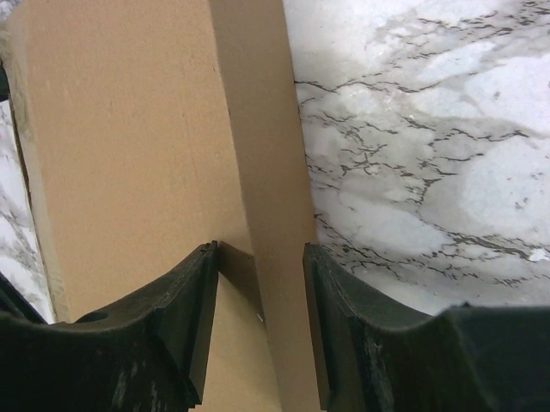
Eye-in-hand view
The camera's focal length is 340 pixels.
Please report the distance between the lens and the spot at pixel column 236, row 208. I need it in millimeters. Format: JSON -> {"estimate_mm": 133}
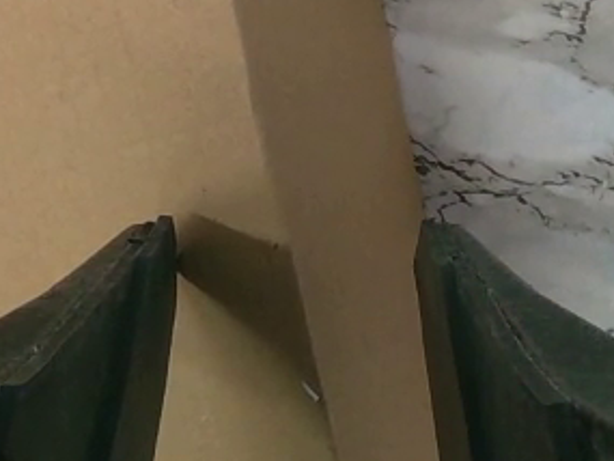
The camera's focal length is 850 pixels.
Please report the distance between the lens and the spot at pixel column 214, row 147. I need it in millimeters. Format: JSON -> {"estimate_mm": 143}
